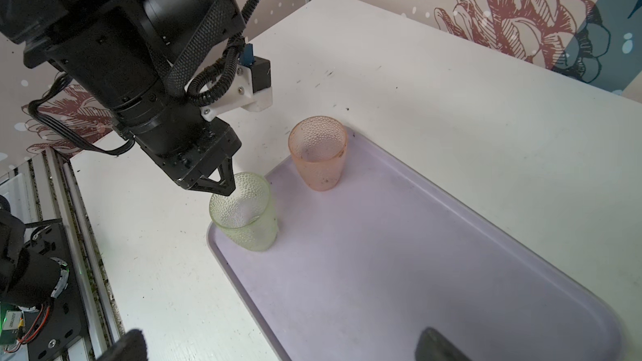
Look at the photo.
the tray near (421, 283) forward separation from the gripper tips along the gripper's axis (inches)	6.5
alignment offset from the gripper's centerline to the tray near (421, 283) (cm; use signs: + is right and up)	(15.8, -14.3)
